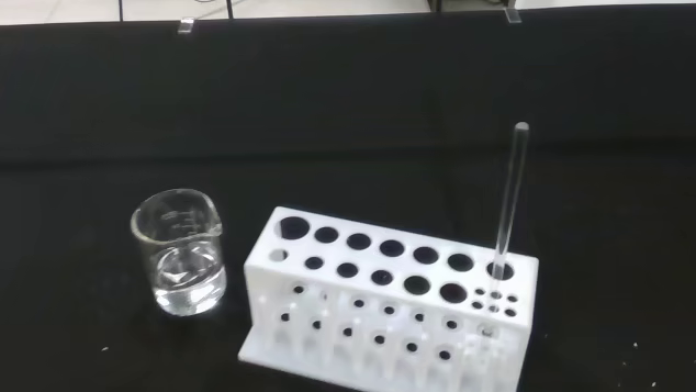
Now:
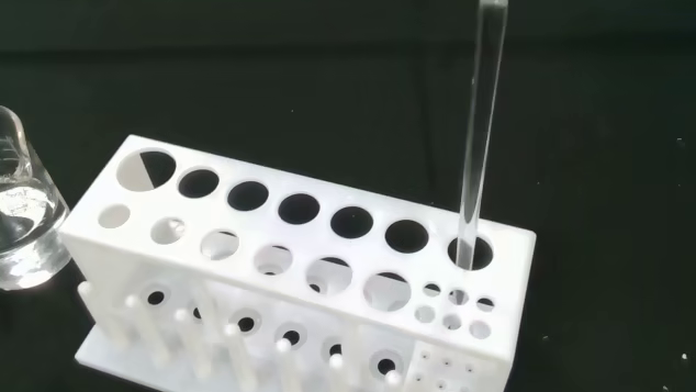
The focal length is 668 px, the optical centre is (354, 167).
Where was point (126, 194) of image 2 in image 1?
[283, 242]
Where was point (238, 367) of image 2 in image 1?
[356, 350]
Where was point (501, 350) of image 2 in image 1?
[524, 323]
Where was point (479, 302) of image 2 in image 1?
[508, 298]
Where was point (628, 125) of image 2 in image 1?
[592, 202]
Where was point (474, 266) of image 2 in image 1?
[504, 278]
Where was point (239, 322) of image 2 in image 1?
[344, 331]
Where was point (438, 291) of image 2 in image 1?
[483, 293]
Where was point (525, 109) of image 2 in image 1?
[520, 192]
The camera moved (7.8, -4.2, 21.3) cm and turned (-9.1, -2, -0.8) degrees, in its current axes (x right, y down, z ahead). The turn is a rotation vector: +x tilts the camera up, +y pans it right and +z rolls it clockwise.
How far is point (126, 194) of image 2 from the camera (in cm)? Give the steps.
Match in image 1: (283, 242)
Lens distortion: small
Without the rotation = (283, 242) rotated by (9.1, 2, 0.8) degrees = (307, 135)
Shift in x = 307 − 126 = 181 px
Pixels from centre = 307 − 354 = -47 px
Depth = (focal length × move right − pixels from centre × move ahead) ÷ shift = (668 × 7.8 − (-47) × 21.3) ÷ 181 = (5210.4 − (-1001.1)) ÷ 181 = 6211.5 ÷ 181 = 34.3 cm
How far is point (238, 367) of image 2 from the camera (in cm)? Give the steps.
Match in image 1: (356, 350)
Lens distortion: small
Without the rotation = (356, 350) rotated by (9.1, 2, 0.8) degrees = (377, 240)
Shift in x = 377 − 238 = 139 px
Pixels from centre = 377 − 354 = 23 px
Depth = (focal length × move right − pixels from centre × move ahead) ÷ shift = (668 × 7.8 − 23 × 21.3) ÷ 139 = (5210.4 − 489.9) ÷ 139 = 4720.5 ÷ 139 = 34.0 cm
